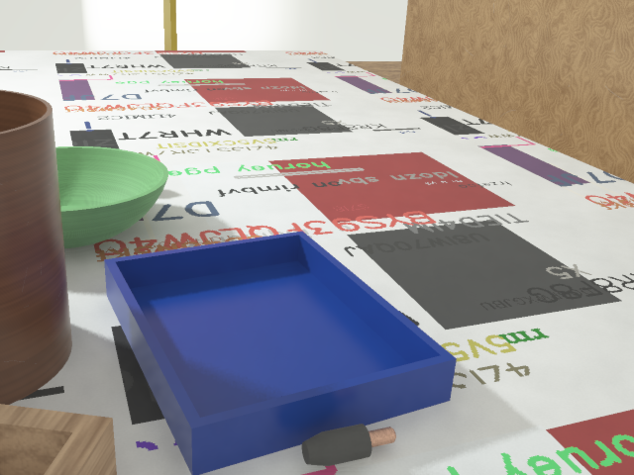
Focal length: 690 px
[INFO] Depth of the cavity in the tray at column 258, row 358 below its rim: 1.5 centimeters
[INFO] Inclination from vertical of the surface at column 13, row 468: 0°
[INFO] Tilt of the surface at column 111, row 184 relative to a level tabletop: 49°
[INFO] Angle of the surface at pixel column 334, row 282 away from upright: 0°
